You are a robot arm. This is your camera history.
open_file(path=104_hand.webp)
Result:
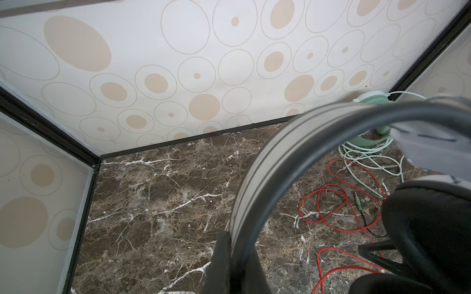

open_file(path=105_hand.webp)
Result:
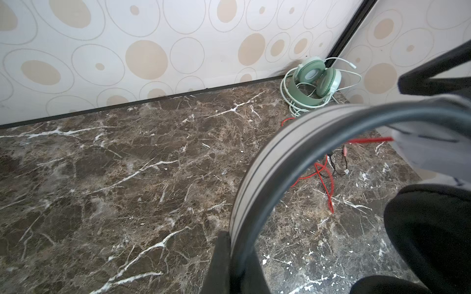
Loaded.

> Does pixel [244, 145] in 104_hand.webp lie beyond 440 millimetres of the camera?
Yes
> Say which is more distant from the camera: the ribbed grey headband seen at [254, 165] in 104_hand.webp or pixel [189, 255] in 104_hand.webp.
pixel [189, 255] in 104_hand.webp
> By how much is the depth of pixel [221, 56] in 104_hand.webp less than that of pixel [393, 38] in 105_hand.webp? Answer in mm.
141
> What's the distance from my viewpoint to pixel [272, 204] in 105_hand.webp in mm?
61
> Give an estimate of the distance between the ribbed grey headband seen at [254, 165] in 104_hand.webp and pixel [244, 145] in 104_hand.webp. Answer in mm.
502
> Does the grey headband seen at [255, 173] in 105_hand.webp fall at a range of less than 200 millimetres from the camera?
Yes
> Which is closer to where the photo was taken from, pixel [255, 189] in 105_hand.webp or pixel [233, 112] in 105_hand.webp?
pixel [255, 189] in 105_hand.webp
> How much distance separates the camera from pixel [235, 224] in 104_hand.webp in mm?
73
